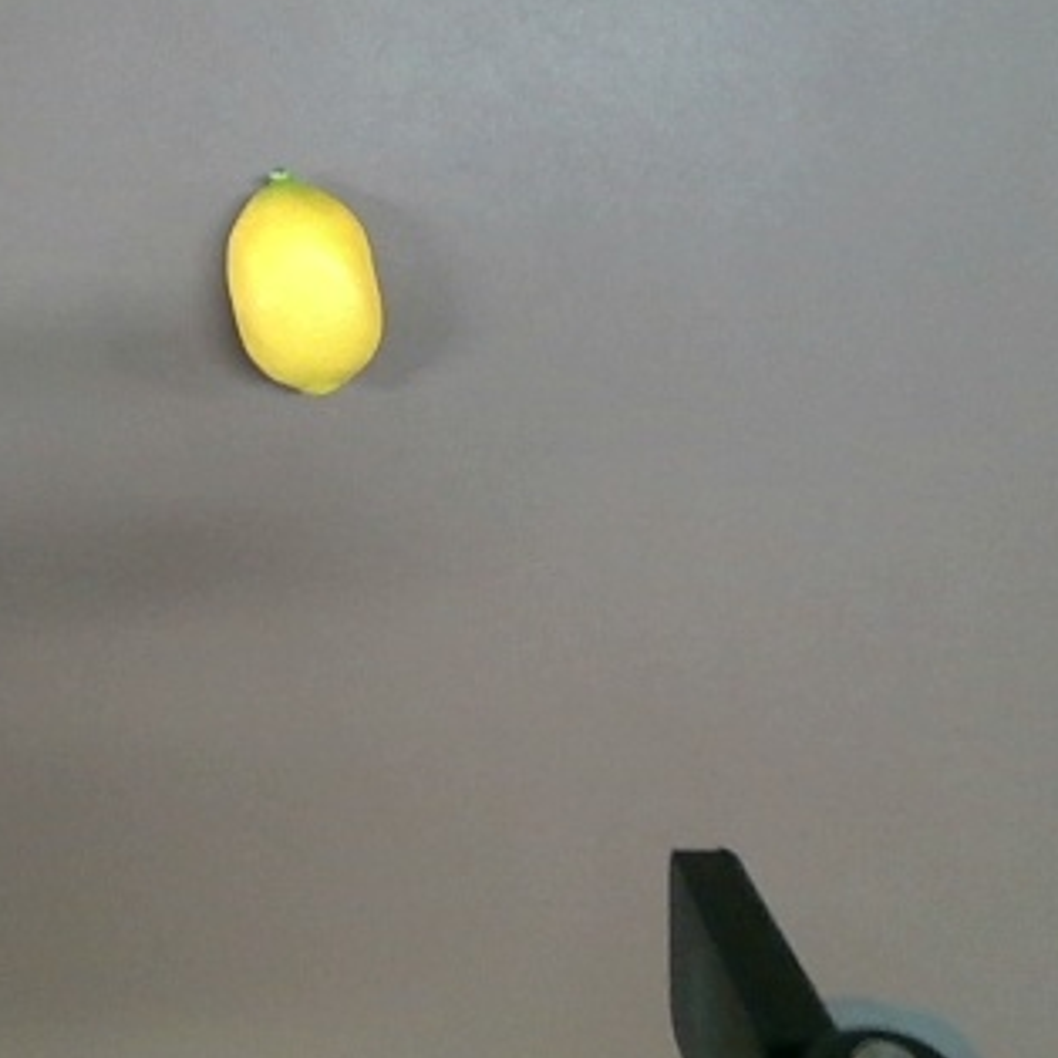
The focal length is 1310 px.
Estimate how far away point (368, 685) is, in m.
0.607
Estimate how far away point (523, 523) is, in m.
0.594
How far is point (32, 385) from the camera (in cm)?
57.8
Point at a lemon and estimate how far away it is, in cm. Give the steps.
Pixel: (304, 288)
Endpoints: (280, 175), (324, 393)
Span in pixels = √((324 − 280)² + (393 − 175)²) = 222 px
True span ≈ 9.1 cm
Depth = focal length × true span / span in pixels = 1310 × 9.1 / 222 = 53.7 cm
